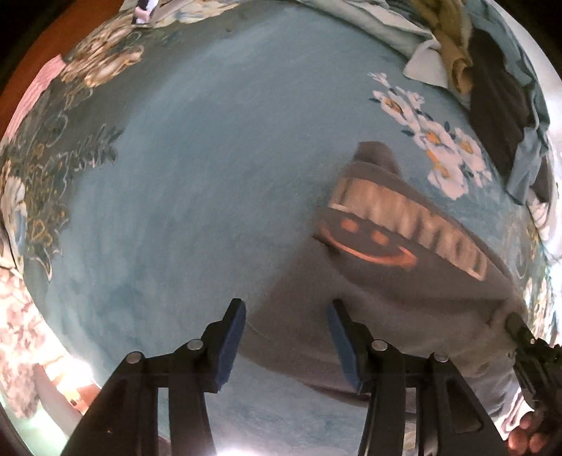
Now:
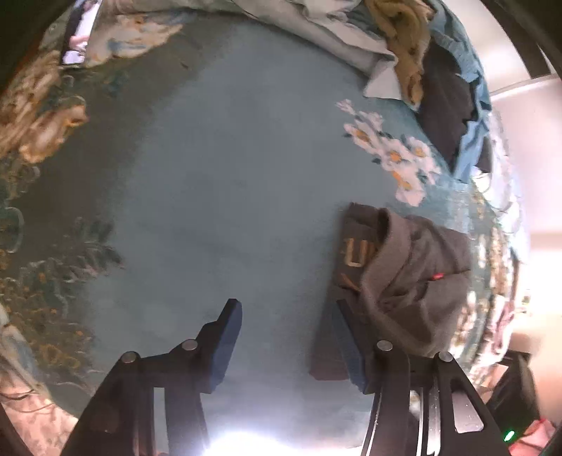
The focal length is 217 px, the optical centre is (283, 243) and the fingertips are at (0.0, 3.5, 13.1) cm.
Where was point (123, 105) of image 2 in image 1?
[169, 53]
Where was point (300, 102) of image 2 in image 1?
[328, 66]
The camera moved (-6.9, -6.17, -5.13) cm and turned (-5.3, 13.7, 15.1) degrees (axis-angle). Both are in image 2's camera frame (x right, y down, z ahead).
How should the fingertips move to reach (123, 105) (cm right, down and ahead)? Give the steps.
In image 1: (169, 53)
Lens distortion: too large to triangulate
Depth ≈ 14.9 cm
Right of the camera ≈ -17.3 cm
Down from the camera ≈ -15.0 cm
From the fingertips = (right, down, depth) − fingertips = (-17.3, -15.0, 14.9) − (0.0, 3.5, 13.1) = (-17.3, -18.5, 1.8) cm
Would closing now pinch that exact spot? no
